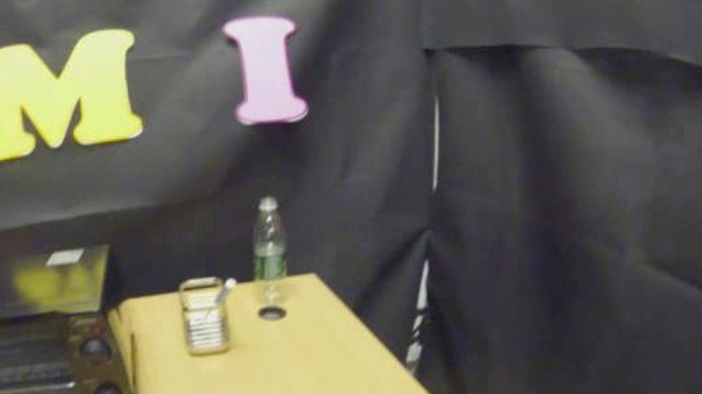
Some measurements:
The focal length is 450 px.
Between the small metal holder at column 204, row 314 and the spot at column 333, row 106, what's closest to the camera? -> the small metal holder at column 204, row 314
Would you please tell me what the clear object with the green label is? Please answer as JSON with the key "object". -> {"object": "plastic bottle"}
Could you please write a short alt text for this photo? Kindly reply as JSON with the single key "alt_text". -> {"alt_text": "A light wooden table with a plastic bottle and a small holder on it, in front of a black curtain with a yellow letter M and a pink letter I."}
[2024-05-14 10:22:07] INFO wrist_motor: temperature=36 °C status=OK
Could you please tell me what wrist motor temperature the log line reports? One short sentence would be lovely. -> The log reports a wrist motor temperature of 36 °C.
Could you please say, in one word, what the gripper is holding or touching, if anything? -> Nothing
